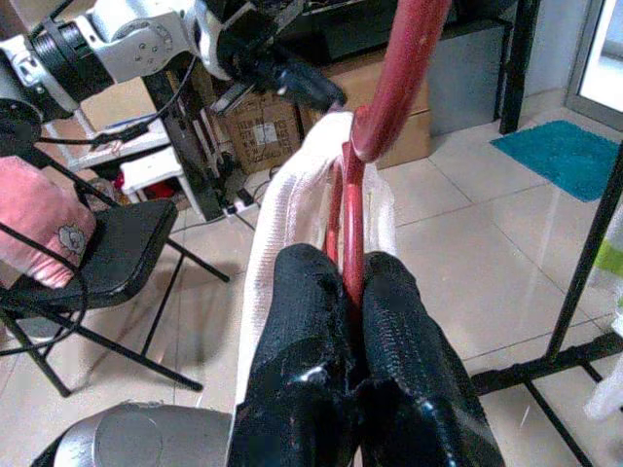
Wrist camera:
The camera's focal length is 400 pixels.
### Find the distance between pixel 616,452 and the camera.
about 766 mm

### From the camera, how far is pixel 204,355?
about 1081 mm

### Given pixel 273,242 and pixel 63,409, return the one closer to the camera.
pixel 273,242

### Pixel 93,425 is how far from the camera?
about 275 mm

